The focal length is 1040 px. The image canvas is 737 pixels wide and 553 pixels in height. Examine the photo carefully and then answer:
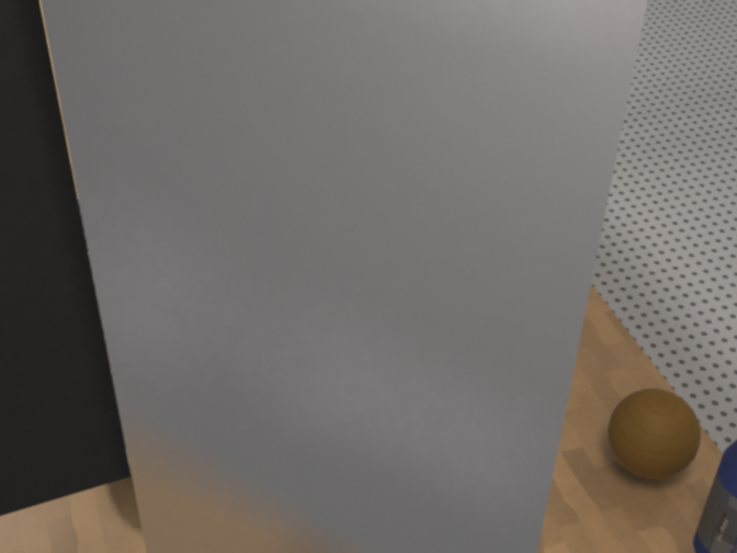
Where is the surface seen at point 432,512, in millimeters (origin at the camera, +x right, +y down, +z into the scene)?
(35, 130, 575)

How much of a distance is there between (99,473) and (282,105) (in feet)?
0.87

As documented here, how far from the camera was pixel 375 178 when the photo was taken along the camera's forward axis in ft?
1.44

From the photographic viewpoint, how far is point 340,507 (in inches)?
22.87

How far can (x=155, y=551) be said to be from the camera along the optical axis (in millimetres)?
626

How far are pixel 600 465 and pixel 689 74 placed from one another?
2.09 metres

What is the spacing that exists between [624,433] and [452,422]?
276 millimetres

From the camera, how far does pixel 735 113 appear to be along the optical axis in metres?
2.52

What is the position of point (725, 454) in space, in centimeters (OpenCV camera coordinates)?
(23.4, 11.7, 68.8)

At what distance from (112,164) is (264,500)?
0.23 meters

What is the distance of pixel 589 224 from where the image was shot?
1.453 feet

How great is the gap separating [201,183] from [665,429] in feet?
1.43

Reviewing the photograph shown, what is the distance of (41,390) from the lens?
529 mm

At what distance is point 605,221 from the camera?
2.17m

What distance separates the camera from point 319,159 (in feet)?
1.43

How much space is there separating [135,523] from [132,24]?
0.45m

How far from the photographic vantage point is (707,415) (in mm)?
1751

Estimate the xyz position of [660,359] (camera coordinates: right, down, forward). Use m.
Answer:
(0.517, 0.146, 1.854)
